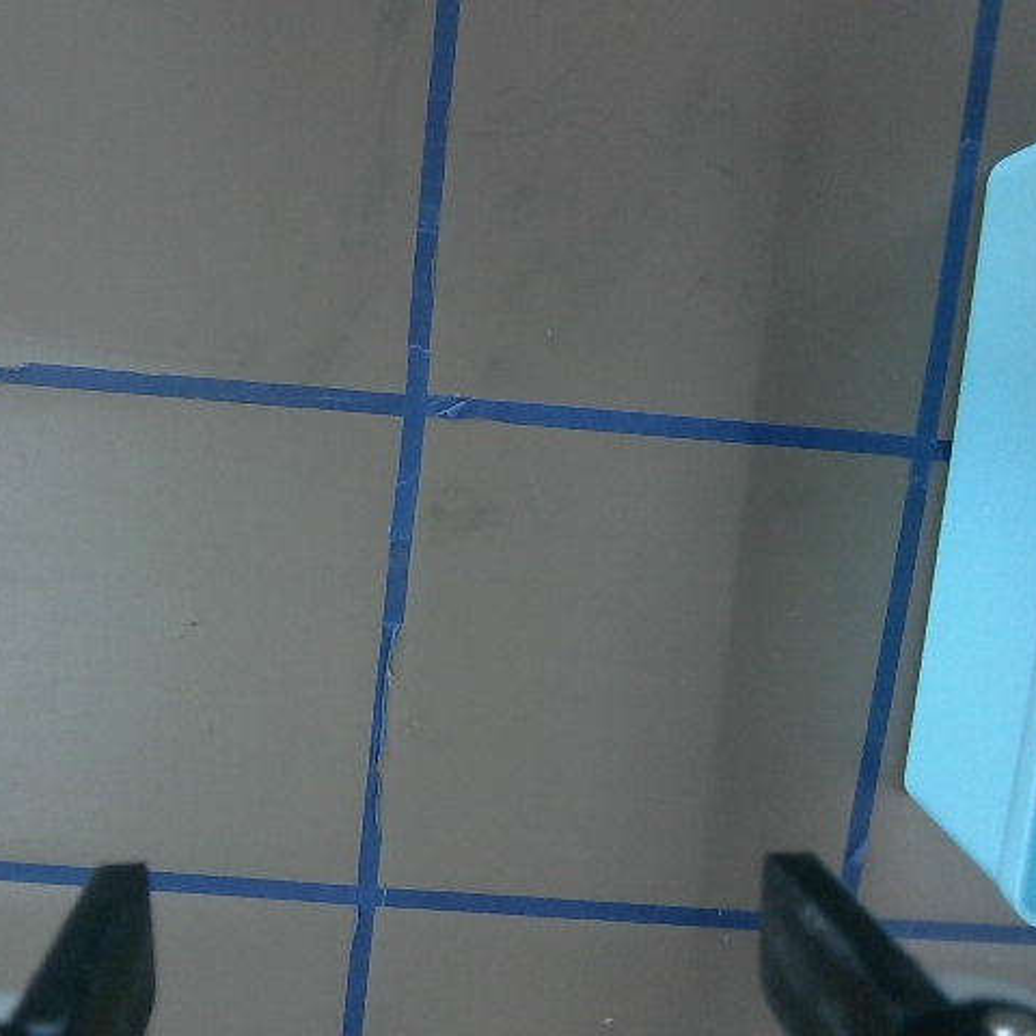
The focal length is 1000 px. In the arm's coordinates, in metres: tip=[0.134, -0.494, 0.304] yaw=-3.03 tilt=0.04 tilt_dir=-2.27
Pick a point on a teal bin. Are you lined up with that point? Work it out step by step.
Teal bin: pixel (987, 721)
Where the gripper would land: (385, 586)
Error right in the picture: about 0.251 m
Error up in the picture: about -0.057 m
Picture right, in the arm's axes = (cos(yaw), sin(yaw)) = (cos(-3.03), sin(-3.03)) = (-0.994, -0.111)
Picture up, in the arm's axes = (-sin(yaw), cos(yaw)) = (0.111, -0.994)
Move = error right * picture right + error up * picture up = 0.251 * (-0.994, -0.111) + (-0.057) * (0.111, -0.994) = (-0.256, 0.029) m
Target = tip + move = (0.134, -0.494) + (-0.256, 0.029) = (-0.122, -0.465) m
Distance to move = sqrt((-0.256)^2 + 0.029^2) = 0.258 m
Lined up (within 0.02 m)? 0.258 >= 0.02, so no
